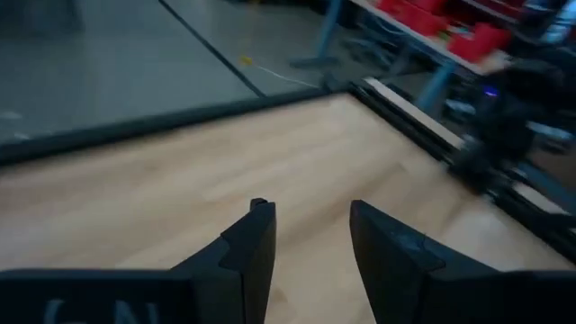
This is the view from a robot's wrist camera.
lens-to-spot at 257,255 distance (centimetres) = 7.0
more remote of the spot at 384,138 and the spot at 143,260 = spot at 384,138
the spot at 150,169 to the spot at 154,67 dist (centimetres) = 213.3
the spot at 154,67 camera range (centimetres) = 222.4
